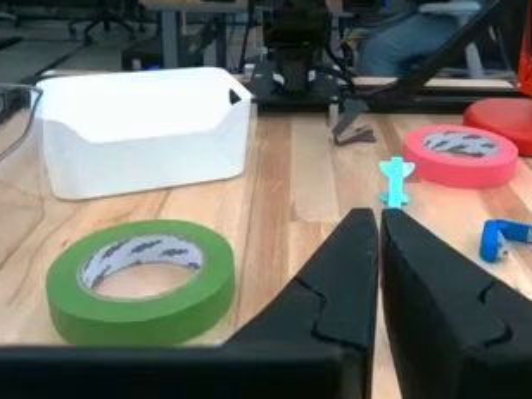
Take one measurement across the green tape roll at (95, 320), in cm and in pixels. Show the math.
True size ≈ 11.7 cm
Edge pixels: (47, 282), (234, 282)
Apparent size = 234 - 47 = 187 px
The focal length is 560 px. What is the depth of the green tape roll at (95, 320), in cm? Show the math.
Depth = focal length · true size / apparent size = 560 · 11.7 / 187 = 35.0 cm
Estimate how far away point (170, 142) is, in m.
0.512
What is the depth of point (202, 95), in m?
0.638
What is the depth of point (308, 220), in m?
0.483
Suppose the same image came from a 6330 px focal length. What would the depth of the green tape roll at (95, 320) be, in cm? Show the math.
Depth = focal length · true size / apparent size = 6330 · 11.7 / 187 = 396.0 cm
